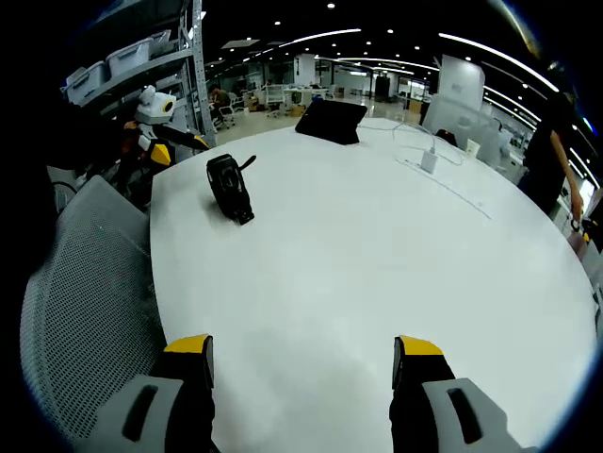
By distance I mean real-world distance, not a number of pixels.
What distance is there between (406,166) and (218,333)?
1.599ft

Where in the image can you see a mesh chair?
(85, 302)

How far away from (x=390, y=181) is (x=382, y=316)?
0.898 ft

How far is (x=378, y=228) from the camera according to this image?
264 mm

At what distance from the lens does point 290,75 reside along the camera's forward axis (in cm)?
389.4

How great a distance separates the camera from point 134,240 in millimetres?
260

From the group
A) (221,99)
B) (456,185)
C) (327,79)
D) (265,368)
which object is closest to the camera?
(265,368)

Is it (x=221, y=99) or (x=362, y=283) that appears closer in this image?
(x=362, y=283)

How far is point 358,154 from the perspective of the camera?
0.442 m

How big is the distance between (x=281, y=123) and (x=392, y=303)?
3677mm

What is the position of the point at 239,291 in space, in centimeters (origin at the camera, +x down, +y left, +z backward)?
(5.6, 6.8, -20.3)

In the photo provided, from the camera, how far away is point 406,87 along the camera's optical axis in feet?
11.643

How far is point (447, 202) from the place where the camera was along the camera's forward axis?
31.5 centimetres

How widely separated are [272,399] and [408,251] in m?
0.229

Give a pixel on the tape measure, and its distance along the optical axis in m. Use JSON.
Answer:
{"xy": [228, 186], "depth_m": 0.273}

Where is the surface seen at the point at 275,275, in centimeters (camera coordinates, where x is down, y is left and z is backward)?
(4.0, 3.0, -21.7)

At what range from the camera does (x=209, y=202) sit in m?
0.318

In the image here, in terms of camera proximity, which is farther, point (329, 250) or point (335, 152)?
point (335, 152)

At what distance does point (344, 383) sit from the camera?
0.136m
